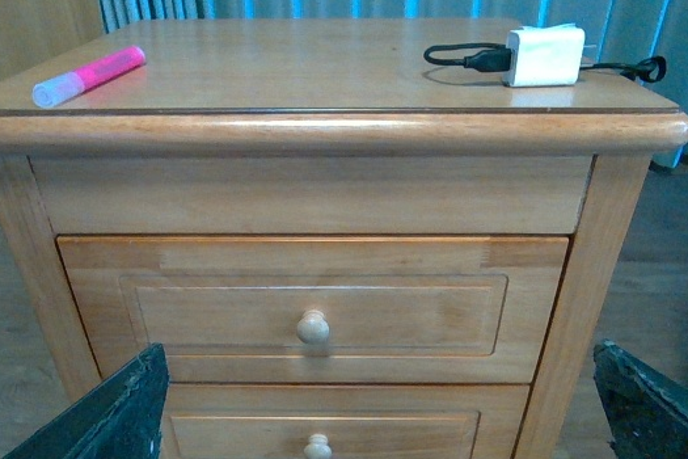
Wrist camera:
When the white charger block at (545, 53) and the round cream knob at (312, 328) are compared by distance to the camera, the closer is the white charger block.
Checking the short bright-pink marker at (62, 88) against the drawer at (240, 308), the farther from the camera turns out to be the drawer.
Taking its longest dimension, the drawer at (240, 308) measures about 36.7cm.
